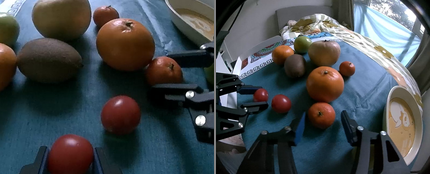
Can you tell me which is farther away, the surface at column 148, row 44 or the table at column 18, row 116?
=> The surface at column 148, row 44, it's more distant.
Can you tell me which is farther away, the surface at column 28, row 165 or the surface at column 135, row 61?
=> The surface at column 135, row 61, it's more distant.
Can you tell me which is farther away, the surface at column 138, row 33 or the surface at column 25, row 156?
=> The surface at column 138, row 33, it's more distant.
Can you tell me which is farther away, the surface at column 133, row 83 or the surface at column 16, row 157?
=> The surface at column 133, row 83, it's more distant.
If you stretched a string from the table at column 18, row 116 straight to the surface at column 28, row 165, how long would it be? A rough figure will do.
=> About 7 cm.
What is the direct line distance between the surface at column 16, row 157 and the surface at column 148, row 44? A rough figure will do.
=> It's about 16 cm.
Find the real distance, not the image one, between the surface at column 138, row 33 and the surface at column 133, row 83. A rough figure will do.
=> Around 5 cm, point to point.
